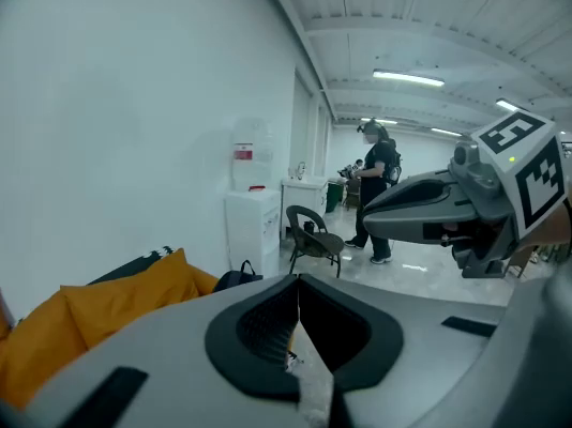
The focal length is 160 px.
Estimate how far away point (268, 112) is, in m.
1.444
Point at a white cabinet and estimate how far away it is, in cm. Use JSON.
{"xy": [252, 223], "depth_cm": 99.5}
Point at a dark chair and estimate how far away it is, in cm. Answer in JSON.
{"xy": [313, 238], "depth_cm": 109.7}
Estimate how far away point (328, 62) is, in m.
2.337
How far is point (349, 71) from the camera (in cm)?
252.0
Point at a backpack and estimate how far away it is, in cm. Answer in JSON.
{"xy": [238, 277], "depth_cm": 57.7}
